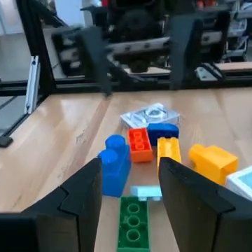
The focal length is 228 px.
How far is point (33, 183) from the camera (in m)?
0.33
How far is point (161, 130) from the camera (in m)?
0.36
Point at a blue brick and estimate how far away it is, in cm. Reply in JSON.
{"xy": [114, 166], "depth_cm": 27.5}
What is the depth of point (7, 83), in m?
0.70
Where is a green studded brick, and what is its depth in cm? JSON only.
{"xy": [133, 222], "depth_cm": 24.1}
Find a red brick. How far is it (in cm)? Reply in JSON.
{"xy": [140, 146], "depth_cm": 34.4}
